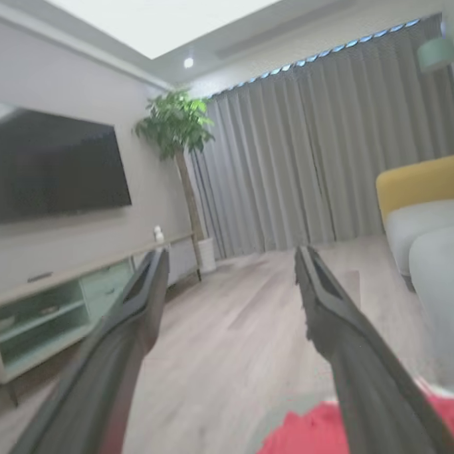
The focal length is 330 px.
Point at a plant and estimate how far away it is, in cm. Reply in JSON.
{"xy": [174, 125], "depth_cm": 341.3}
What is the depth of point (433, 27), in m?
3.210
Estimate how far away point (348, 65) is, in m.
3.538
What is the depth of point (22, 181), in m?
1.988
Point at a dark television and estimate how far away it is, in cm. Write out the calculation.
Location: (50, 172)
Opposite edges: (40, 112), (54, 214)
Apparent size = √((54 - 40)² + (214 - 112)²) = 103 px
Physical size ≈ 70.8 cm
Depth = focal length · physical size / apparent size = 330 · 70.8 / 103 = 226.8 cm
